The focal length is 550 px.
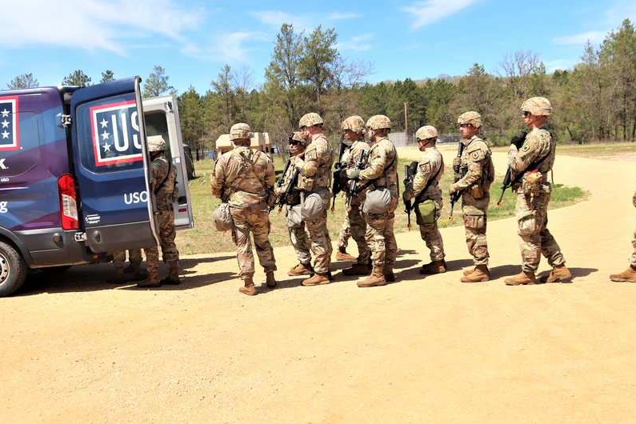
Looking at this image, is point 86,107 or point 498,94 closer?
point 86,107

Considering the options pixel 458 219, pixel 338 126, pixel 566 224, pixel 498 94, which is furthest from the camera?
pixel 498 94

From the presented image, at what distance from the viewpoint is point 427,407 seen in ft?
11.3

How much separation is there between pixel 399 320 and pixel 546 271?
2.46 meters

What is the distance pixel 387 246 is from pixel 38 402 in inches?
163

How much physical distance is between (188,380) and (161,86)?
46.4 metres

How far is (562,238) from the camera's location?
360 inches

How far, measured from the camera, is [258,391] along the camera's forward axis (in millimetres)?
3781

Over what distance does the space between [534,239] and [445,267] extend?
149cm

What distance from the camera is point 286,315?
5.48 meters

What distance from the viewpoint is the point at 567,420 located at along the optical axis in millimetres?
3188

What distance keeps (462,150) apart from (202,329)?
392cm

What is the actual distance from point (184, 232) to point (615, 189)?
11934mm

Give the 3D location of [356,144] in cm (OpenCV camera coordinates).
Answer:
(49, -87, 712)

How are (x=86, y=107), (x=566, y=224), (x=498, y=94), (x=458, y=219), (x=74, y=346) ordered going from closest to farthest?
(x=74, y=346) → (x=86, y=107) → (x=566, y=224) → (x=458, y=219) → (x=498, y=94)

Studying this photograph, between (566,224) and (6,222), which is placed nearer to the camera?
(6,222)

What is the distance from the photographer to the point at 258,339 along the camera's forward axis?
4.78 meters

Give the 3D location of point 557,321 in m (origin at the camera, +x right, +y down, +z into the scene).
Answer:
(2.02, 0.92, 4.79)

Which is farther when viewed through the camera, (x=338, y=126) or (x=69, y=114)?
(x=338, y=126)

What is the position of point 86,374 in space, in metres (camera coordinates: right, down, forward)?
(-1.78, 1.25, 4.20)

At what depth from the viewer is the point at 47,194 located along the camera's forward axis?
20.6ft

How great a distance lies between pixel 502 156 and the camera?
3538 cm

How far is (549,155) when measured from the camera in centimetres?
597
